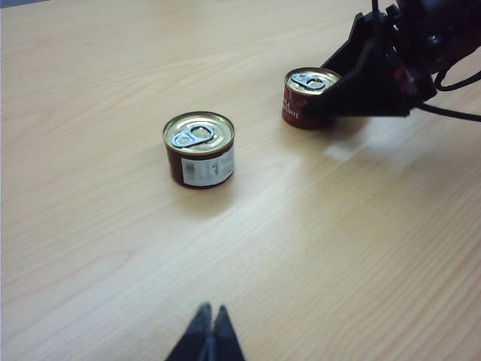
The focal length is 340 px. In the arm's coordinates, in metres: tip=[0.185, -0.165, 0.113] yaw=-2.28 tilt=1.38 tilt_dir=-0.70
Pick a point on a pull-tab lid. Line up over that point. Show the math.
Pull-tab lid: at (199, 149)
Spot straight below the gripper: below the image
Gap right in the image ≈ -0.029 m
Gap up in the image ≈ 0.157 m
Image right, in the arm's axes = (cos(yaw), sin(yaw)) = (cos(-2.28), sin(-2.28)) = (-0.651, -0.759)
Image up, in the arm's axes = (-sin(yaw), cos(yaw)) = (0.759, -0.651)
Move = gap right * image right + gap up * image up = -0.029 * (-0.651, -0.759) + 0.157 * (0.759, -0.651) = (0.138, -0.080) m
New position = tip + move = (0.185, -0.165) + (0.138, -0.080) = (0.323, -0.245) m
Length of the move = sqrt(0.138^2 + (-0.080)^2) = 0.160 m
Already lined up (within 0.02 m)? 0.160 >= 0.02, so no
